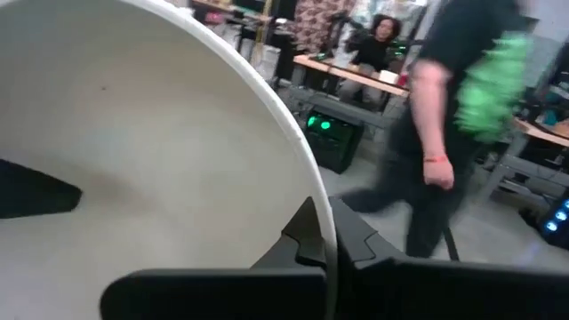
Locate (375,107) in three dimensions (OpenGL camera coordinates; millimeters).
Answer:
(809, 508, -2628)

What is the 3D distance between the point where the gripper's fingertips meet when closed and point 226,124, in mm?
50

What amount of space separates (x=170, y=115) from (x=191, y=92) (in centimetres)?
1.9

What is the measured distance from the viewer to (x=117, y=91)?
0.121 meters

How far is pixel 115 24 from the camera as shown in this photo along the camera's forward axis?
0.102 m

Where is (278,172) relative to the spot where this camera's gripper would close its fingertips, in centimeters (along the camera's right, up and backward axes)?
(-1.4, 1.4, -0.2)

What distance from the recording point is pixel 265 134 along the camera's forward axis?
0.108 metres

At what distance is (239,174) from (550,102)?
285.9 centimetres

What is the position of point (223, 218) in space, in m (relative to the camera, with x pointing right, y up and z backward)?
(-0.029, -0.025, -0.130)

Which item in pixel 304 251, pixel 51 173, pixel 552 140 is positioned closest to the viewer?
pixel 304 251

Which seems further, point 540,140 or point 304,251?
point 540,140

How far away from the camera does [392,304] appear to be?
0.043 metres

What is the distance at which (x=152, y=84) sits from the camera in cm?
11.7

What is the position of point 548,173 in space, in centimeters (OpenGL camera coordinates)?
(199.2, -8.7, -216.0)

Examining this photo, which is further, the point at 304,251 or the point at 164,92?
the point at 164,92

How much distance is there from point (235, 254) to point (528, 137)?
2.696 metres

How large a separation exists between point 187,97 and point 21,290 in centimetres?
11.7

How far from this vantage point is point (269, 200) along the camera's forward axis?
0.117 meters

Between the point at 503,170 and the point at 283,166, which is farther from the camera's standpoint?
the point at 503,170

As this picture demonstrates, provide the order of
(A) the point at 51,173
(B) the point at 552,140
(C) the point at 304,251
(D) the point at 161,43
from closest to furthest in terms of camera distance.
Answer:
(C) the point at 304,251 < (D) the point at 161,43 < (A) the point at 51,173 < (B) the point at 552,140

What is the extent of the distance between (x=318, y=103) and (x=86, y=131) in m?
2.415

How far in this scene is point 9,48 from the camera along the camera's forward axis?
10.7cm

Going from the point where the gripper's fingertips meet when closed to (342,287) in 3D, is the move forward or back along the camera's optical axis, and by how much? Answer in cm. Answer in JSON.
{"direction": "back", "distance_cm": 4.1}

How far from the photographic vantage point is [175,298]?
1.35 inches

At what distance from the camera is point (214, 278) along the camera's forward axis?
3.4cm

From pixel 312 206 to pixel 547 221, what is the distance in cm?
284.7

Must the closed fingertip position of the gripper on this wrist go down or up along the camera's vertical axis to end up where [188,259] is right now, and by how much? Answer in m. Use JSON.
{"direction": "down", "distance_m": 0.028}
